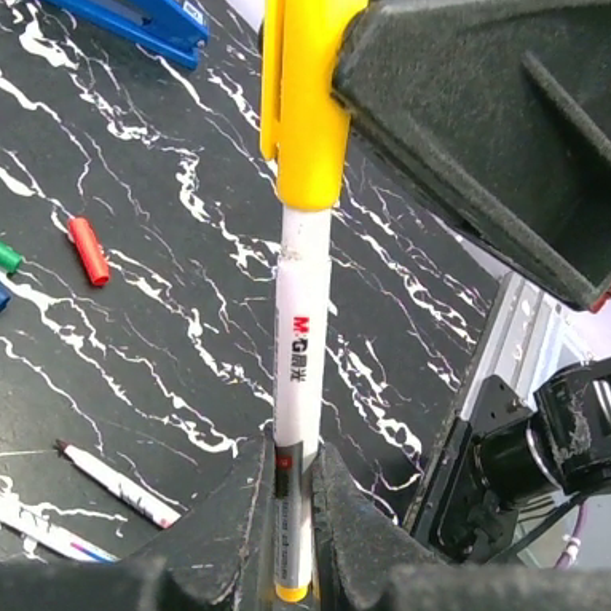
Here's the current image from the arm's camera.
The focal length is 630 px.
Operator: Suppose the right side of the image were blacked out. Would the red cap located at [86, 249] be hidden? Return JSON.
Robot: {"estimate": "no"}
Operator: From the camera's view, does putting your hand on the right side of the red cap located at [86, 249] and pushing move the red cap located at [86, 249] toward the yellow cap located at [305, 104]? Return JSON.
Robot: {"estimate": "no"}
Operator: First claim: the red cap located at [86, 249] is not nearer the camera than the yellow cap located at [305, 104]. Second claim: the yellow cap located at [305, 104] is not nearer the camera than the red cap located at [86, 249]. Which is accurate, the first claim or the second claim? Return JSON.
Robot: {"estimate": "the first claim"}
